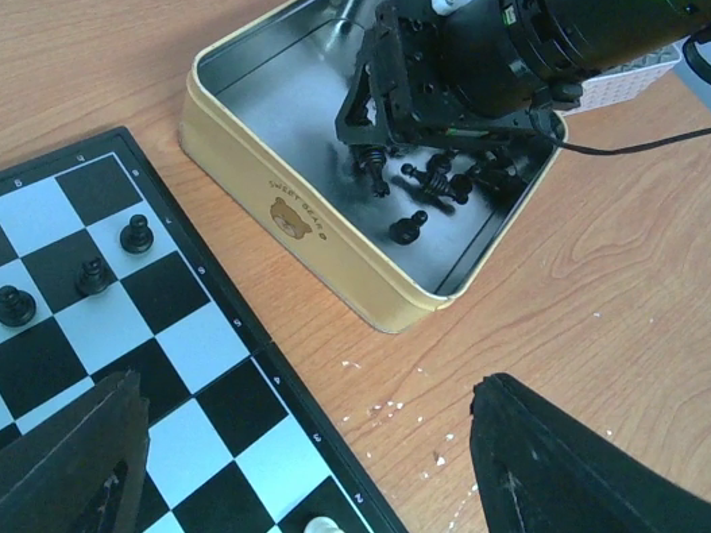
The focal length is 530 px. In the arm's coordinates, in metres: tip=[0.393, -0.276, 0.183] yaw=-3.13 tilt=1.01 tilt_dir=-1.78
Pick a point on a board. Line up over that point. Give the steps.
Board: pixel (248, 460)
Going straight down, the gripper lands at: (194, 475)
Error right in the image ≈ 0.023 m
Error up in the image ≈ 0.007 m
Image right, in the arm's axes = (cos(yaw), sin(yaw)) = (cos(-3.13), sin(-3.13)) = (-1.000, -0.012)
Image up, in the arm's axes = (-sin(yaw), cos(yaw)) = (0.012, -1.000)
Move = error right * image right + error up * image up = 0.023 * (-1.000, -0.012) + 0.007 * (0.012, -1.000) = (-0.023, -0.007) m
Target = tip + move = (0.393, -0.276) + (-0.023, -0.007) = (0.370, -0.283) m
Distance to move = sqrt((-0.023)^2 + (-0.007)^2) = 0.024 m
Lined up to begin with (within 0.02 m)? 0.024 >= 0.02, so no
